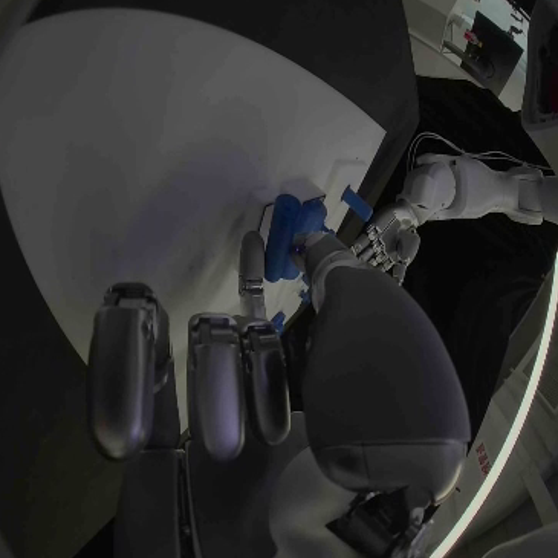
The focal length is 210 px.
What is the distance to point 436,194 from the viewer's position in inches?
11.86

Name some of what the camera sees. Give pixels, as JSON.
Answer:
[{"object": "block", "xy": [292, 216]}]

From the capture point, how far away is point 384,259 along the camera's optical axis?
362 mm

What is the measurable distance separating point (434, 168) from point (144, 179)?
0.44 m

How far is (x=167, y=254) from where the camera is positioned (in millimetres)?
111

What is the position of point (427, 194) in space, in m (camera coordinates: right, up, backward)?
(0.267, 0.127, -0.304)

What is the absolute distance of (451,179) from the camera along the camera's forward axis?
296mm

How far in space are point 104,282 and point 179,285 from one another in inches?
2.15

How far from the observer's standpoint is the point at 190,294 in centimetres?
14.9

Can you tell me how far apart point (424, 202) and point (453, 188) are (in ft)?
0.27

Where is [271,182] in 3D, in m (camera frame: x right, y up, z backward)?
(-0.006, 0.058, -0.148)

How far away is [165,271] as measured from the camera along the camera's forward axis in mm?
117

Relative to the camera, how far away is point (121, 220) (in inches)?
2.99

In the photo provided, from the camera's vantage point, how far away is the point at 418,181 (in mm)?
313
